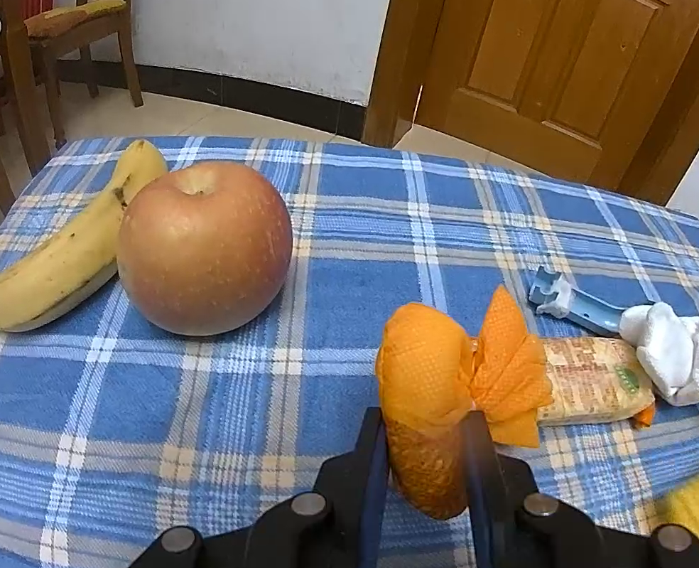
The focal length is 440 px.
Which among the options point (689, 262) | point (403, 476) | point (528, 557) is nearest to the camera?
point (528, 557)

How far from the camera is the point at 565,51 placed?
43.78 inches

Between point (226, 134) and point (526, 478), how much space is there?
1.480 m

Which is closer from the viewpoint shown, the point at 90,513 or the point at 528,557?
the point at 528,557

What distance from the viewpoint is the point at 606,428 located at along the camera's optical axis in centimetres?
16.2

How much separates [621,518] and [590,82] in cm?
140.4

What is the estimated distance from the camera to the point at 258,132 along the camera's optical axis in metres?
1.392

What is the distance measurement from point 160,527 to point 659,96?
152.5cm

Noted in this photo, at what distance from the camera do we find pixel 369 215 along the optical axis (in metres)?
0.244

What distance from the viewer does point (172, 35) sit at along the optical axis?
1.374 m

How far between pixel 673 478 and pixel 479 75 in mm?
1433

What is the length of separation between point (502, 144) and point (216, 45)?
1089 mm

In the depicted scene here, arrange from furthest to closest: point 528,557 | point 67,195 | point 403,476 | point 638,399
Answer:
point 67,195 > point 638,399 > point 403,476 > point 528,557

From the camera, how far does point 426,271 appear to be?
0.719 ft

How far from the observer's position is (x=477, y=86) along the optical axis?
1.332m

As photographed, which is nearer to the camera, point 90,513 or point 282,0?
point 90,513

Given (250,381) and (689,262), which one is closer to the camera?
(250,381)

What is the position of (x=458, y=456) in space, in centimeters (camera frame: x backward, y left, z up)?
(-10.1, -2.6, -4.3)

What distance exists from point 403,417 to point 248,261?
0.080m

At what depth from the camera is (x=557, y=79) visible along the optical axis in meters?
1.185

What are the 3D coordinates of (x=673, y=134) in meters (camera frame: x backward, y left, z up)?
(-0.940, -0.893, 0.452)

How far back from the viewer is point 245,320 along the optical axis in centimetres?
17.1

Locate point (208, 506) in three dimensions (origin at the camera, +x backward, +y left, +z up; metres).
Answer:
(-0.130, 0.051, -0.074)
